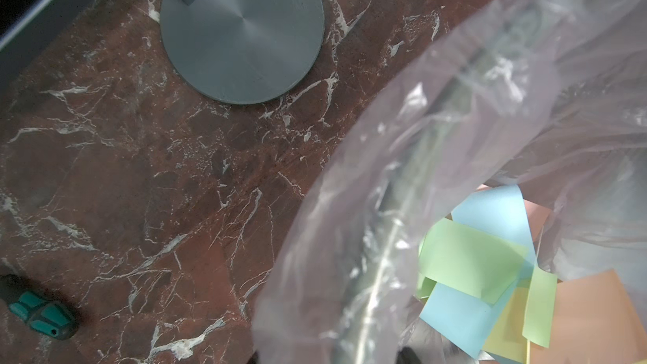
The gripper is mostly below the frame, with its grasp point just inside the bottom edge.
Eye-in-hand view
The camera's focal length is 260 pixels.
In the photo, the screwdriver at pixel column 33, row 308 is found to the left of the gripper.
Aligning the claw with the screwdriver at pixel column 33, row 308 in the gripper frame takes 317 millimetres left and 127 millimetres down.
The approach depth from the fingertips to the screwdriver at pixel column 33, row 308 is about 142 millimetres.
